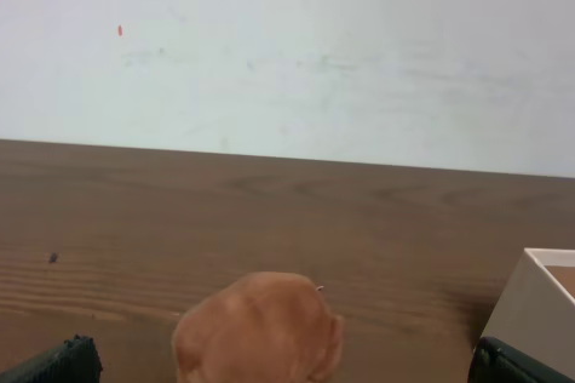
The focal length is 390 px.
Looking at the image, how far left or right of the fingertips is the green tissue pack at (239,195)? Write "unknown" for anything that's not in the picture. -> unknown
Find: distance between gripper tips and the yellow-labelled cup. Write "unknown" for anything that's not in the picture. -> unknown
